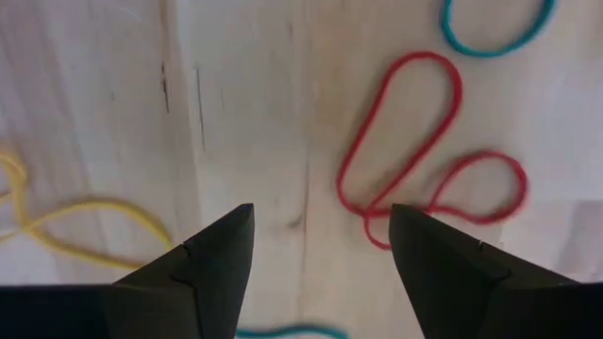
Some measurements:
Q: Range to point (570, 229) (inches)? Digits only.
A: 5.5
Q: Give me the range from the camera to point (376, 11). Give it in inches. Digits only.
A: 4.2
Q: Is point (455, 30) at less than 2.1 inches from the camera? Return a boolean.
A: false
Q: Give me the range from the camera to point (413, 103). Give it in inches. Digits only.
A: 4.6
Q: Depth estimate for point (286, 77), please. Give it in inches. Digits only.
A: 4.5
